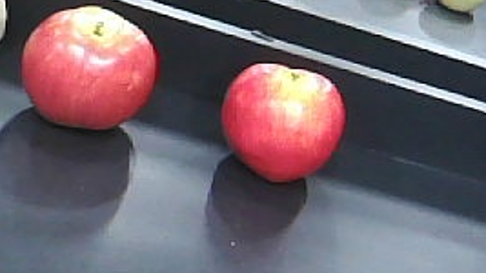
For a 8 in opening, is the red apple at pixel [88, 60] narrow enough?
yes
